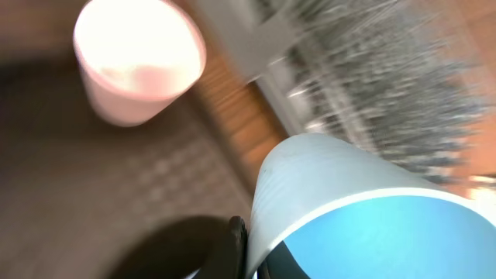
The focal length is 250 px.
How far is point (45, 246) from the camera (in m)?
0.175
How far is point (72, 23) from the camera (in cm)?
22.4
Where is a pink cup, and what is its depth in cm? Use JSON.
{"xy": [112, 33], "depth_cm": 17.0}
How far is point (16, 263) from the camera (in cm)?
16.6
